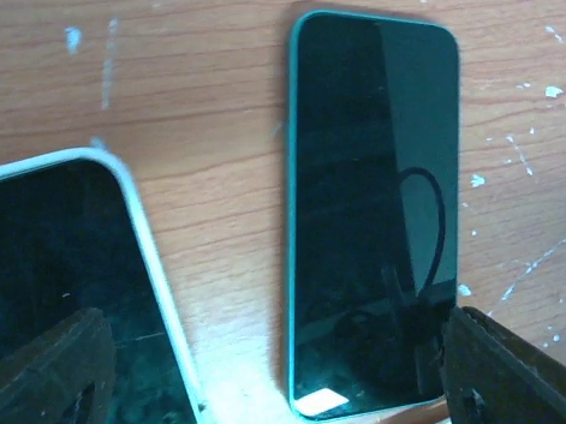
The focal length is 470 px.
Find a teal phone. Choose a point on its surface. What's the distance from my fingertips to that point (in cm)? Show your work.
Where the fingertips would meet: pixel (278, 336), depth ≈ 9.5 cm
Teal phone: pixel (371, 212), depth ≈ 17.3 cm
Forward = object depth − fingertip depth = 17.3 − 9.5 = 7.8 cm
Right of the fingertips ≈ 3.6 cm
Down from the fingertips ≈ -1.7 cm
Straight-line distance = √(forward² + right² + down²) = √(7.8² + 3.6² + (-1.7)²) = 8.8 cm
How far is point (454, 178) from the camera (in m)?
0.185
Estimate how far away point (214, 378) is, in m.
0.165
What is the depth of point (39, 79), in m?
0.145
